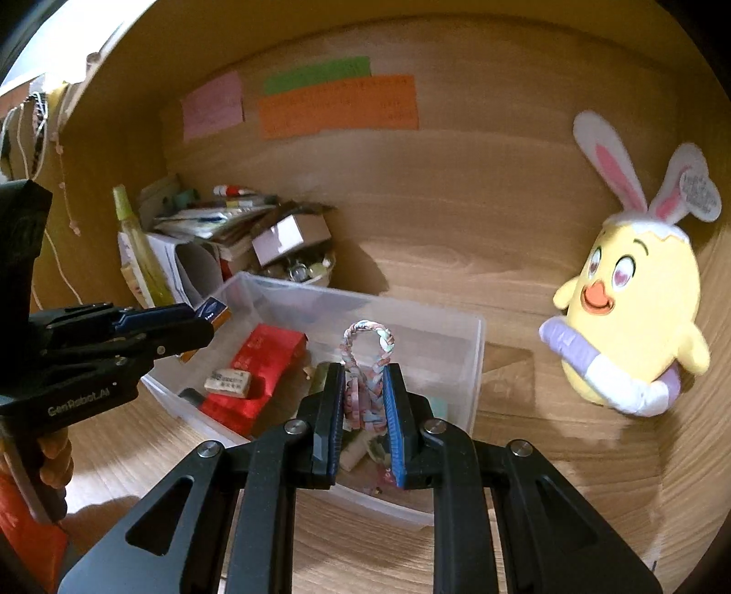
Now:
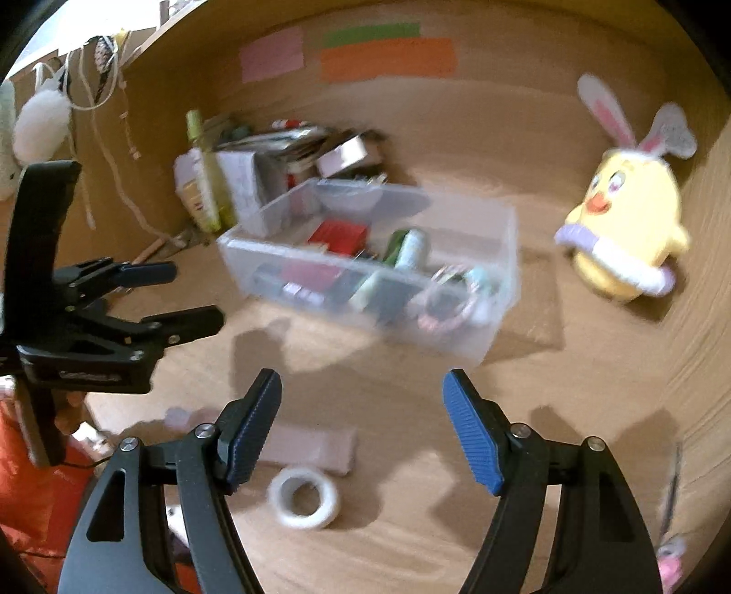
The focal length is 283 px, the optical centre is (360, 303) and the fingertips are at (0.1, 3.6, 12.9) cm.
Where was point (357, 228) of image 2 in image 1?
[294, 335]
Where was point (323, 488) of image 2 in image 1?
out of view
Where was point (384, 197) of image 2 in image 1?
[324, 296]
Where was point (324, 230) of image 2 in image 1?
[257, 336]
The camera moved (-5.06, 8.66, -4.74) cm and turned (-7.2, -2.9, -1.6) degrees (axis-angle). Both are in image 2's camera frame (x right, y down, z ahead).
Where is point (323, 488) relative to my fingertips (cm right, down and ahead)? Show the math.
Match in image 1: out of view, so can't triangulate
Depth by eye ≈ 12.8 cm
Right of the camera ≈ -2.0 cm
Down from the camera ≈ 10.0 cm
Offset = (right, down, depth) − fingertips = (-2.0, 10.0, 12.8) − (0.1, 3.6, 12.9) = (-2.1, 6.4, -0.1) cm
Between the fingers? no
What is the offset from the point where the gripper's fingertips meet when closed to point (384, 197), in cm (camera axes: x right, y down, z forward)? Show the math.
Match in image 1: (324, 296)
Lens distortion: too large to triangulate
Depth by eye ≈ 31.3 cm
Right of the camera ≈ 2.7 cm
Down from the camera ≈ -12.4 cm
Offset = (right, down, depth) − fingertips = (2.7, -12.4, 31.3) − (0.1, 3.6, 12.9) = (2.6, -16.0, 18.4) cm
Between the fingers? no
